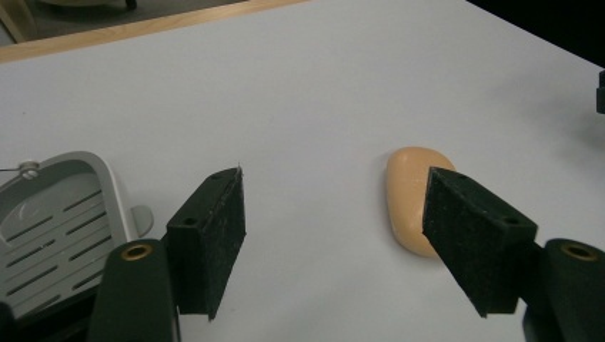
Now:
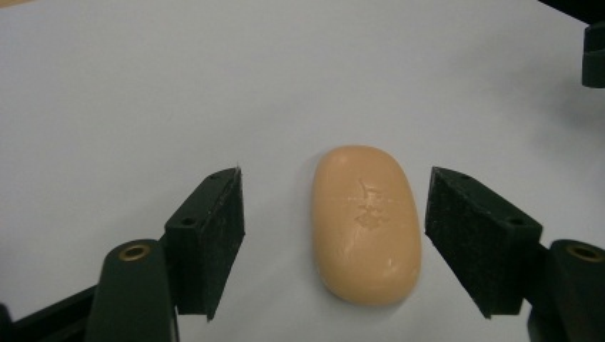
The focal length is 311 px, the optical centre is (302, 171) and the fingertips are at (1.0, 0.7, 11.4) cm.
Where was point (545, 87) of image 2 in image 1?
[568, 116]
